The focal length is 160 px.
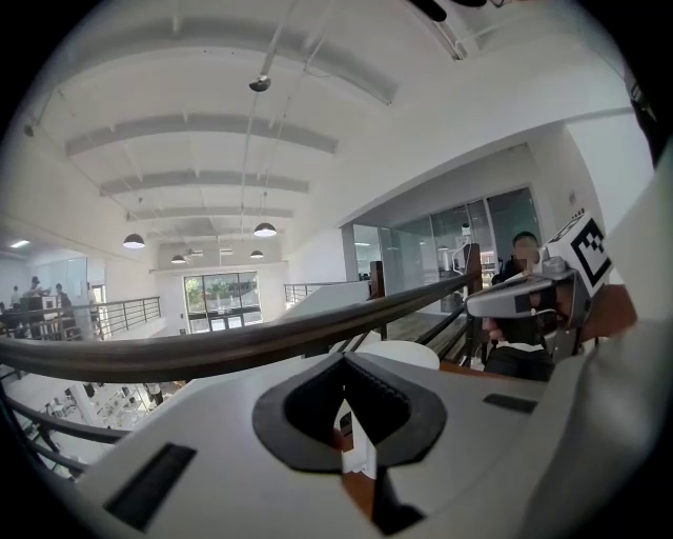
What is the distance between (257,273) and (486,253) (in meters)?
6.684

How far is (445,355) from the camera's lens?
733 millimetres

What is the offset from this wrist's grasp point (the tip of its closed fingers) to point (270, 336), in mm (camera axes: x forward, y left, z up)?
(179, 145, -75)

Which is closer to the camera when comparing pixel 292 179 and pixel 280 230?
pixel 292 179

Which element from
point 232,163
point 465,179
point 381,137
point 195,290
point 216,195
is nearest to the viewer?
point 381,137

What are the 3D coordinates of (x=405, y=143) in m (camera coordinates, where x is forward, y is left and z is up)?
(1.611, -0.843, 1.639)

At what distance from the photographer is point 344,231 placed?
11.494 ft

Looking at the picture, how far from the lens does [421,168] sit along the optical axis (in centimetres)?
151.8

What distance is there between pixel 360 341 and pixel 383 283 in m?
0.967

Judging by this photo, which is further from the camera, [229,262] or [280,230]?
[280,230]

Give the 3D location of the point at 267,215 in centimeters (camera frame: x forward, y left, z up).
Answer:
(477.8, 235.2, 185.8)

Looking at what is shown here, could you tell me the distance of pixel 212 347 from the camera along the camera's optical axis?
0.227m

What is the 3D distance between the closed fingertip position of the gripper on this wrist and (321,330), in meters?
0.253

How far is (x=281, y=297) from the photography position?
5.819 metres

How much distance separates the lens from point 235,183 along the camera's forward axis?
3.133 meters

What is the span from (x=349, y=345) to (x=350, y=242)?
7.395ft

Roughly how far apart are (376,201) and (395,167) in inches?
22.93

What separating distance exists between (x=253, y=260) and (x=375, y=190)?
503.7cm

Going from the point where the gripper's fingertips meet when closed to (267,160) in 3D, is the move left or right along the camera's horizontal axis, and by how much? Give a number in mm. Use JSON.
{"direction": "left", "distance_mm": 1563}

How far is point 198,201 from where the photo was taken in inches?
132.87

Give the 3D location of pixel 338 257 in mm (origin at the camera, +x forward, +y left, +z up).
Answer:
(3614, 29, 331)

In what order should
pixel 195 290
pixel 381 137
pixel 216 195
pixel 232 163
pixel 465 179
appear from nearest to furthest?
1. pixel 381 137
2. pixel 465 179
3. pixel 232 163
4. pixel 216 195
5. pixel 195 290

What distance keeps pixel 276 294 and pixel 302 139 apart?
16.384 ft

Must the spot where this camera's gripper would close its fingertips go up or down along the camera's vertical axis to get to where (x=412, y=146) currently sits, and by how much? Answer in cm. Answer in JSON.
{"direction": "up", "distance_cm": 158.5}

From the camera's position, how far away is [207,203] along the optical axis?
365.1 centimetres

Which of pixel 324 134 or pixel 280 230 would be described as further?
pixel 280 230

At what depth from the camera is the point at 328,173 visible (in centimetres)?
323.1
